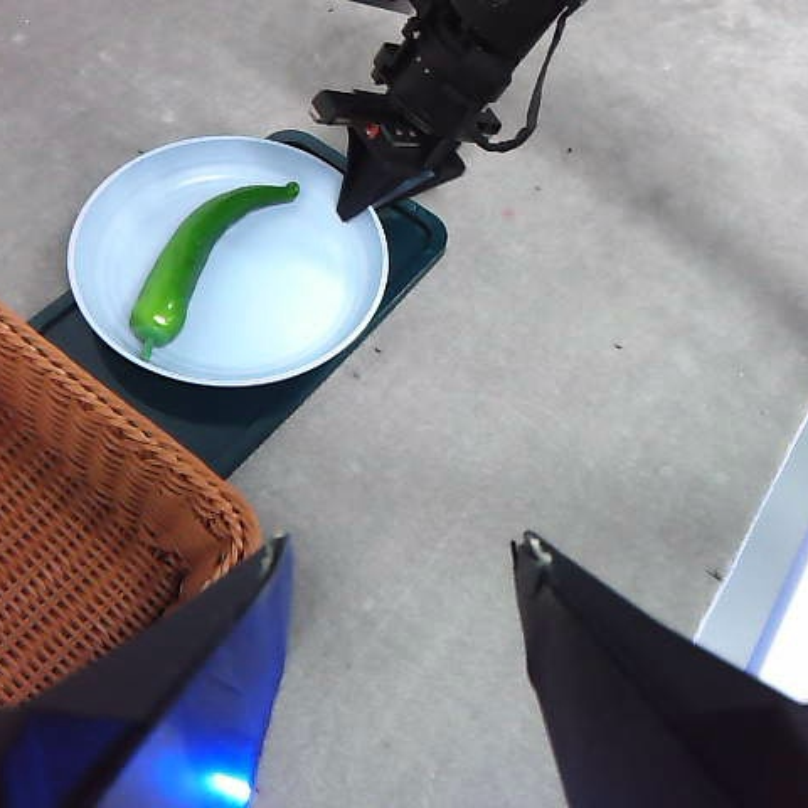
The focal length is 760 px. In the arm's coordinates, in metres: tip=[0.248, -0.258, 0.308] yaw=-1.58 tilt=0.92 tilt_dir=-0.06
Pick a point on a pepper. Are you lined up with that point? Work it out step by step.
Pepper: pixel (194, 261)
Going straight down, the gripper lands at: (369, 771)
Gap right in the picture ≈ -0.121 m
Gap up in the picture ≈ 0.295 m
Picture right, in the arm's axes = (cos(yaw), sin(yaw)) = (cos(-1.58), sin(-1.58)) = (-0.009, -1.000)
Picture up, in the arm's axes = (-sin(yaw), cos(yaw)) = (1.000, -0.009)
Move = gap right · picture right + gap up · picture up = -0.121 · (-0.009, -1.000) + 0.295 · (1.000, -0.009) = (0.296, 0.118) m
New position = tip + move = (0.248, -0.258) + (0.296, 0.118) = (0.544, -0.140) m
Length of the move = √(0.296² + 0.118²) = 0.319 m
Lined up (within 0.02 m)? 0.319 ≥ 0.02, so no
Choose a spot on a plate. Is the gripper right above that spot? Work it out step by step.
Plate: pixel (285, 302)
Going straight down, the gripper lands at: (369, 771)
Gap right in the picture ≈ -0.063 m
Gap up in the picture ≈ 0.280 m
Picture right, in the arm's axes = (cos(yaw), sin(yaw)) = (cos(-1.58), sin(-1.58)) = (-0.009, -1.000)
Picture up, in the arm's axes = (-sin(yaw), cos(yaw)) = (1.000, -0.009)
Move = gap right · picture right + gap up · picture up = -0.063 · (-0.009, -1.000) + 0.280 · (1.000, -0.009) = (0.281, 0.060) m
New position = tip + move = (0.248, -0.258) + (0.281, 0.060) = (0.529, -0.198) m
Length of the move = √(0.281² + 0.060²) = 0.287 m
Lined up (within 0.02 m)? 0.287 ≥ 0.02, so no
